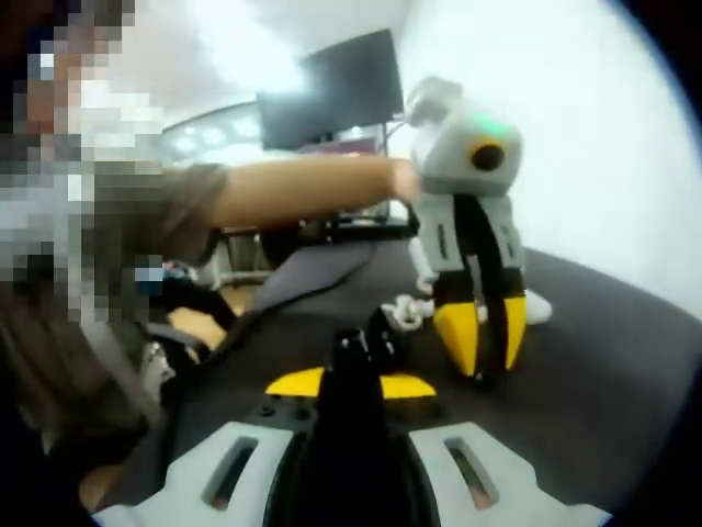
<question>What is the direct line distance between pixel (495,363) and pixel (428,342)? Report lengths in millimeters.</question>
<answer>My estimate is 58 millimeters.</answer>
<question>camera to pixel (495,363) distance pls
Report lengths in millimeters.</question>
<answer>Somewhere near 131 millimeters.</answer>
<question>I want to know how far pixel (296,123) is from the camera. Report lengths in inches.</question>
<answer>Pixel (296,123) sits about 29.6 inches away.</answer>
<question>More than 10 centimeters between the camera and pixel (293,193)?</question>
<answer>Yes</answer>
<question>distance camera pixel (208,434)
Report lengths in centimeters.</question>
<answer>That's 8.0 centimeters.</answer>
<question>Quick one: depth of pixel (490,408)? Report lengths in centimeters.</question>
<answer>Estimated at 9.3 centimeters.</answer>
